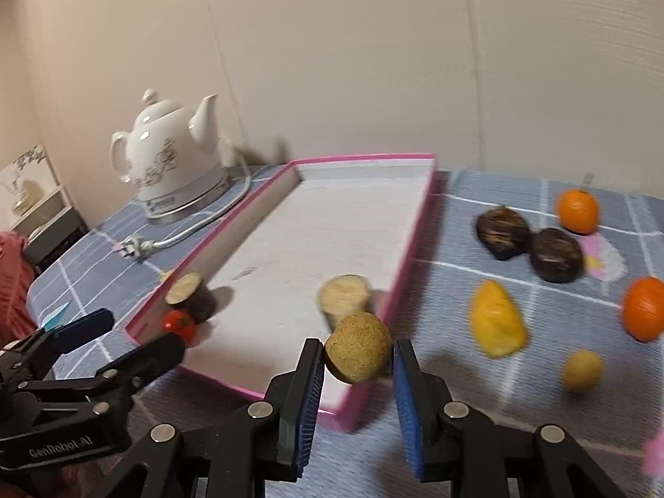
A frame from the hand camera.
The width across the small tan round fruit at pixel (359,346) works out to 0.022 m.
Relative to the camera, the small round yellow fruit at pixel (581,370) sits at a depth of 0.128 m.
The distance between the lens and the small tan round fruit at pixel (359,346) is 0.108 m.
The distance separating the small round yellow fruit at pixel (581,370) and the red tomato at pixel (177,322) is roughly 0.253 m.
